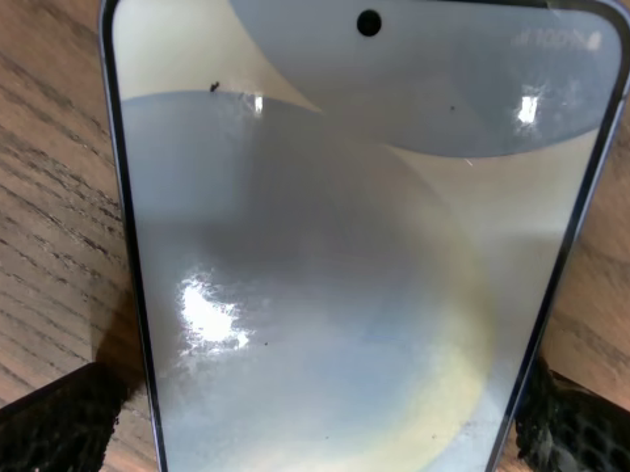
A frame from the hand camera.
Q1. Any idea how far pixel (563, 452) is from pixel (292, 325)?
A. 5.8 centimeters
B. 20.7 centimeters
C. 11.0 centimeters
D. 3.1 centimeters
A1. A

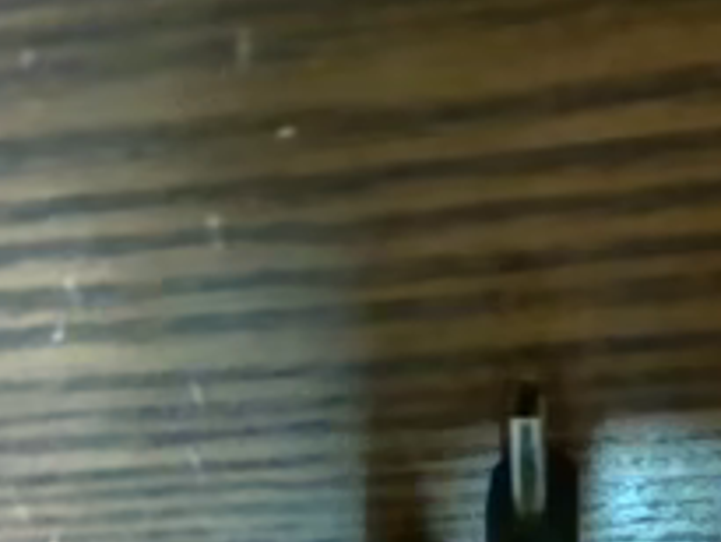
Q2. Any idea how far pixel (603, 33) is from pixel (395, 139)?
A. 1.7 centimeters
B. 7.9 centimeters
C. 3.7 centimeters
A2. A

